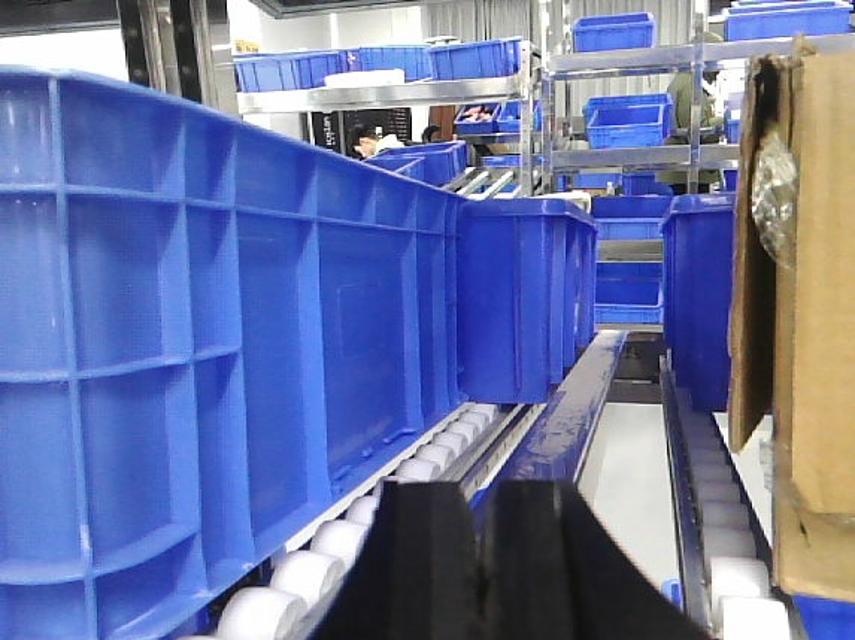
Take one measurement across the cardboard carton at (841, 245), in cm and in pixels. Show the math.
Actual span ≈ 19.0 cm
Endpoints: (841, 52), (841, 598)
Span in pixels = 598 − 52 = 546 px
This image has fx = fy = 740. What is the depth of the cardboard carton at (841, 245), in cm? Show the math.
Depth = focal length × actual span ÷ span in pixels = 740 × 19.0 ÷ 546 = 25.8 cm
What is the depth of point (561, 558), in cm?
9.0
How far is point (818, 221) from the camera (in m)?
0.251
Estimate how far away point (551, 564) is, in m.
0.089
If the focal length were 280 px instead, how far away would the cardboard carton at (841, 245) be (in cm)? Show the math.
Depth = focal length × actual span ÷ span in pixels = 280 × 19.0 ÷ 546 = 9.7 cm
